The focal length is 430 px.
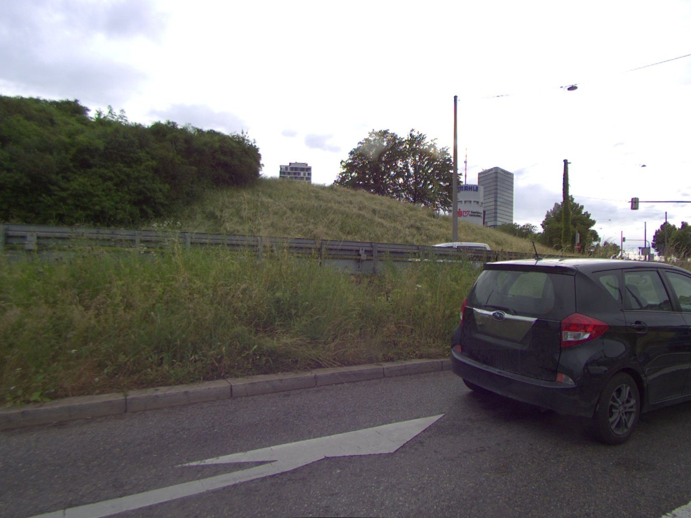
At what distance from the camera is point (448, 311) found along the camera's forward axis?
433 cm

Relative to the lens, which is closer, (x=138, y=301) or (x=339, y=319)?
(x=138, y=301)

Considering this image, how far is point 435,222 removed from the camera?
123ft

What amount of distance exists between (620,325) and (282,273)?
15.3 feet

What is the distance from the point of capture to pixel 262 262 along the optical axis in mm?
7204

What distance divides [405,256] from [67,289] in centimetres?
650

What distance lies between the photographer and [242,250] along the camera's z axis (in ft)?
25.0

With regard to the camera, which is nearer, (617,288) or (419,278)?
(617,288)

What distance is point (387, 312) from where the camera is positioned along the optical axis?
19.2 ft

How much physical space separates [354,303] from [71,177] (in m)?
19.5

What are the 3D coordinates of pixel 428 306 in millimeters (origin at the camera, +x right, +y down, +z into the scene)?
(1373, 761, 7037)

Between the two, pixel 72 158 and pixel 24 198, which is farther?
pixel 72 158

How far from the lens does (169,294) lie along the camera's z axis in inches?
224

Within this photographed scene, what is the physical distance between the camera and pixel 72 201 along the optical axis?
19.6m

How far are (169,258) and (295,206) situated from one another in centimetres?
2371

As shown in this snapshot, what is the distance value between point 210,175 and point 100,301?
88.7 ft

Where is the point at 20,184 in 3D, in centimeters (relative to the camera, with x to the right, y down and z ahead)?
(-1457, -321, 1890)

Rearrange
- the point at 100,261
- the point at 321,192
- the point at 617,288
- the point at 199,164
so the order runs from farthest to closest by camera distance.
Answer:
1. the point at 321,192
2. the point at 199,164
3. the point at 100,261
4. the point at 617,288

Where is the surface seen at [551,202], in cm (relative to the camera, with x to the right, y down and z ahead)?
(3534, -928, 7348)

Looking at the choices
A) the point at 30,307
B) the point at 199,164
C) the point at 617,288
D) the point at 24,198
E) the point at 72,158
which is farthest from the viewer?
the point at 199,164

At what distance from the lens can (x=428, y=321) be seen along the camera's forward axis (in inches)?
269

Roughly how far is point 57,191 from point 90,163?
2.68m

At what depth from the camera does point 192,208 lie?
25.0 meters
